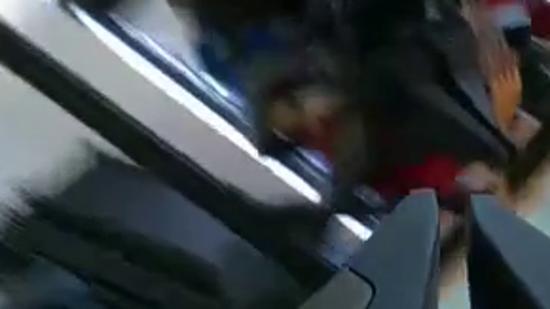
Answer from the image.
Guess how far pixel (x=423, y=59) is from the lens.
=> 30.6 cm.
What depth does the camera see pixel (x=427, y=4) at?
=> 32.3 cm.
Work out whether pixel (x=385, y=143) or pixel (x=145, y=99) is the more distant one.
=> Pixel (x=145, y=99).
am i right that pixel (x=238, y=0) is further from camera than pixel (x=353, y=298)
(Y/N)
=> Y.
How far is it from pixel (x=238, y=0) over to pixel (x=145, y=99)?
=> 121.3 cm.
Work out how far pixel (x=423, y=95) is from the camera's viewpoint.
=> 29.6 cm.
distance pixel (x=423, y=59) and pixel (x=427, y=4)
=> 3.7 cm.
